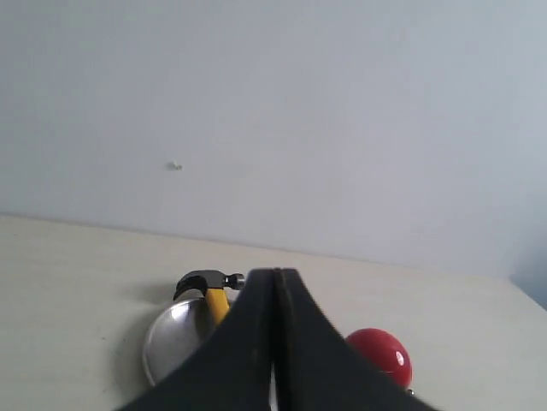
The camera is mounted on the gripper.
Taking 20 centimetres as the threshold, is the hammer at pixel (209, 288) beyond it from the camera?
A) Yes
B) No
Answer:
A
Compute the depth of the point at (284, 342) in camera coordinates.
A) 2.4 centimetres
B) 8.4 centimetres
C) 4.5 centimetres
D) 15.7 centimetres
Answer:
B
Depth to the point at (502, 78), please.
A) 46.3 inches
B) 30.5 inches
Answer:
B
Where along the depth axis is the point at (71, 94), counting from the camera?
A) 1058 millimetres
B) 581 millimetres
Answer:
B
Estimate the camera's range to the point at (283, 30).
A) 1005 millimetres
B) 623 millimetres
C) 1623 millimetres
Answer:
B
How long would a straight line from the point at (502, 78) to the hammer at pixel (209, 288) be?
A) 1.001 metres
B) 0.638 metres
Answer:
B
